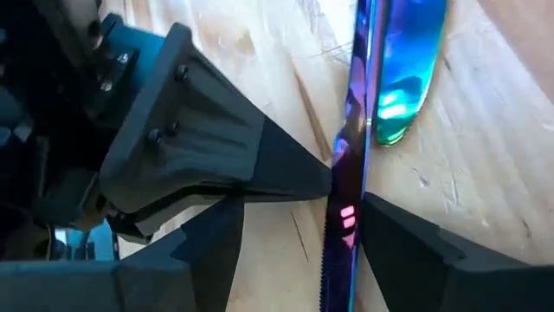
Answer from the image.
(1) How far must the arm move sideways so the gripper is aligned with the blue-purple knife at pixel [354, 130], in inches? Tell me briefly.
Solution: Measured left/right from the fingertips, the blue-purple knife at pixel [354, 130] sits 0.7 in right.
